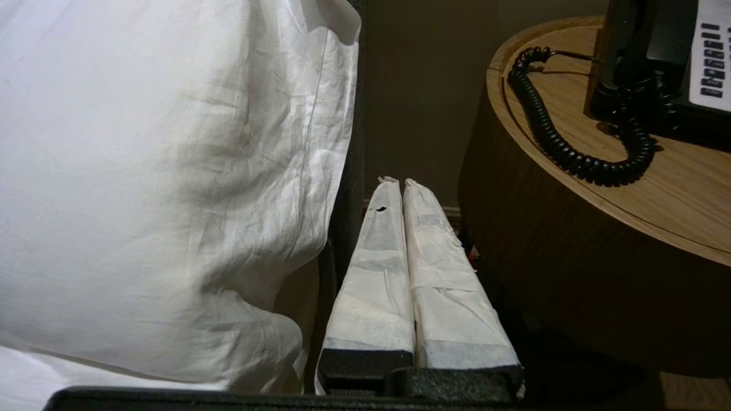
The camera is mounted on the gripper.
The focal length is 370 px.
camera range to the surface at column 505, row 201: 34.2 centimetres.
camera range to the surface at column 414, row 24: 59.5 centimetres.
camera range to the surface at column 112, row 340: 18.9 centimetres.
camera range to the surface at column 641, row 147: 29.4 centimetres.
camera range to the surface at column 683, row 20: 31.6 centimetres.
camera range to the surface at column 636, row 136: 30.4 centimetres.
